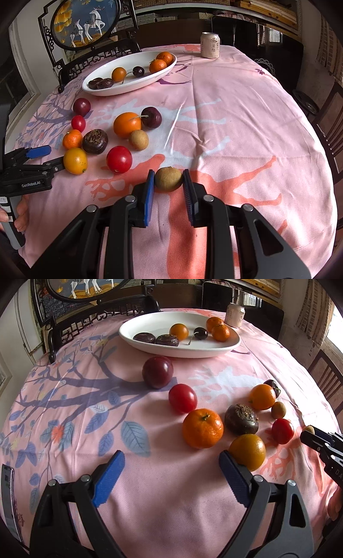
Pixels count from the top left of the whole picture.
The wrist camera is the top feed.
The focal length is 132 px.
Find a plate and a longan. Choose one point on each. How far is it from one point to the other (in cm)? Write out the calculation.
Plate: at (107, 91), depth: about 22.1 cm
Longan: at (168, 179), depth: about 11.1 cm
Offset across the image: about 17.3 cm
Depth offset = 22.1 - 11.1 = 11.0 cm
Straight-line distance = sqrt(offset across the image^2 + depth offset^2) = sqrt(17.3^2 + 11.0^2) = 20.5 cm
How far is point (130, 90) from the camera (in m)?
0.242
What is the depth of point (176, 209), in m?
0.116
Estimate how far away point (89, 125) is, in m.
0.212
